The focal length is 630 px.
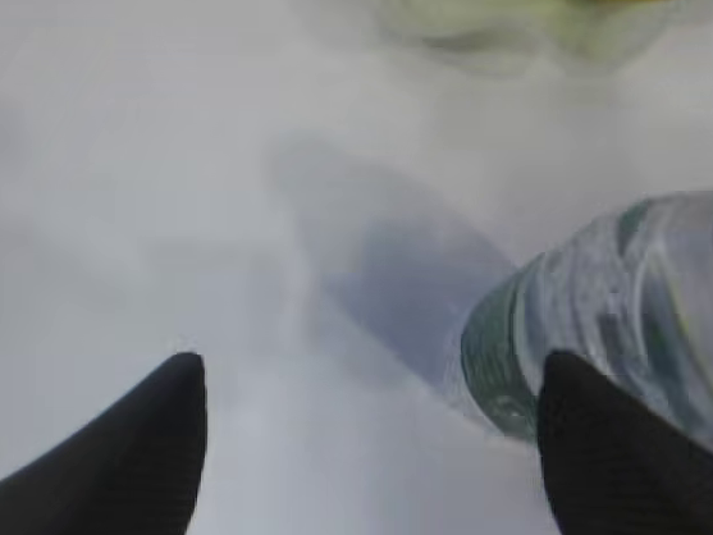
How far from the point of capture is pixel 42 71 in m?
0.251

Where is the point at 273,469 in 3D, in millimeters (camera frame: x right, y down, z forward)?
(-28, 68, 217)

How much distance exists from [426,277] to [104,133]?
13.7cm

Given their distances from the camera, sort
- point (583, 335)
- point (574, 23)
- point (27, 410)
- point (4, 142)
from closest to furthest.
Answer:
point (583, 335) → point (27, 410) → point (4, 142) → point (574, 23)

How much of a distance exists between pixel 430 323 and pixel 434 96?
0.316 ft

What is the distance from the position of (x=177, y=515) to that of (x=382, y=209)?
157mm

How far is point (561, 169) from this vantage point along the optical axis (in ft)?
0.839

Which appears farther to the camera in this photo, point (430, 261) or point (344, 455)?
point (430, 261)

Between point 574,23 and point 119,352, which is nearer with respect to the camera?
point 119,352

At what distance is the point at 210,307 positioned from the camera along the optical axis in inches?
9.05

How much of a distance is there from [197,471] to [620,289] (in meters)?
0.084

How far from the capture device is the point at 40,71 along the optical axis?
0.251 m

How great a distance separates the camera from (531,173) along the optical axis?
0.834 ft

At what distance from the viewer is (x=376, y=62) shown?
0.264m

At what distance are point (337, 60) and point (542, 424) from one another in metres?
0.190

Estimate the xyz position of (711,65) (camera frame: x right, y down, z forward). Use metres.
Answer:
(0.157, -0.090, 0.277)

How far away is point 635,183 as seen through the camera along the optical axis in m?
0.257

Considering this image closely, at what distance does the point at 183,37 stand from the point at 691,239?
0.715 feet

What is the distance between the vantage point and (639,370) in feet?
0.379

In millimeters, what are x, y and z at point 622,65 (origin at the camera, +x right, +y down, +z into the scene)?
(117, -88, 273)

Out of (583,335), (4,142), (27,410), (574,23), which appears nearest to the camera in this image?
(583,335)

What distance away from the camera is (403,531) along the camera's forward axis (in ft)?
0.708
